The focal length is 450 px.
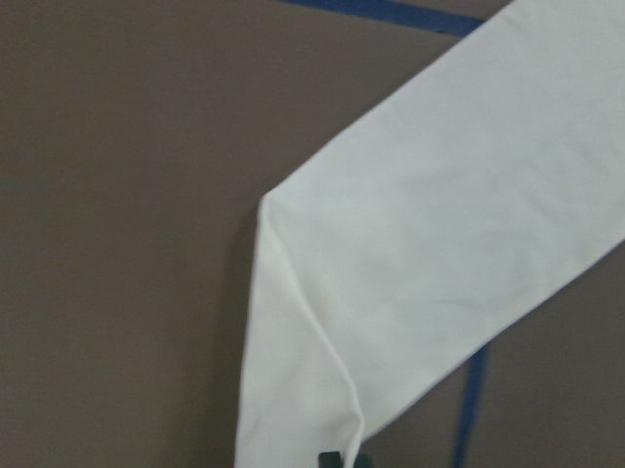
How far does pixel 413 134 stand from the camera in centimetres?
20.9

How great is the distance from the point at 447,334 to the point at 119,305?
5.89 inches

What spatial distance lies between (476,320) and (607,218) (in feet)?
0.282

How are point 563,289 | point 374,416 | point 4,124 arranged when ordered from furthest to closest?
point 563,289
point 374,416
point 4,124

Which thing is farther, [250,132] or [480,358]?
[480,358]

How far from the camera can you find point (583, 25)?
0.726 ft

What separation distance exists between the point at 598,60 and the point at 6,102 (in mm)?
269

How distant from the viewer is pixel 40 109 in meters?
0.181

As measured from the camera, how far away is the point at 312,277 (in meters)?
0.203

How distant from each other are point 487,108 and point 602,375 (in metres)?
0.155

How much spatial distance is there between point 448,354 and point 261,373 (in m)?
0.090

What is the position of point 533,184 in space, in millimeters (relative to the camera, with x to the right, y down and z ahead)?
(107, -25, 219)

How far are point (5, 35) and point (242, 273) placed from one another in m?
0.133

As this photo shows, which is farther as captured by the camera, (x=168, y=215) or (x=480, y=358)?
(x=480, y=358)

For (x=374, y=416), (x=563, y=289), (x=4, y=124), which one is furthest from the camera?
(x=563, y=289)

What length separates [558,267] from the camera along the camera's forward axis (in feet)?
0.745

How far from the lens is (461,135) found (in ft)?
0.696

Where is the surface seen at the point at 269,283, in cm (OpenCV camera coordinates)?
(-1.9, 2.0, 19.9)

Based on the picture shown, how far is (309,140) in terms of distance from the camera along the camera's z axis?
0.203 metres

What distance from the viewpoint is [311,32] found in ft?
0.653

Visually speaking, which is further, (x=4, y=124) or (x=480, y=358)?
(x=480, y=358)

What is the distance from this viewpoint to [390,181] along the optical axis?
207mm

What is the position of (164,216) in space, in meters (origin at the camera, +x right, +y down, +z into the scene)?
(-0.063, -0.008, 0.193)
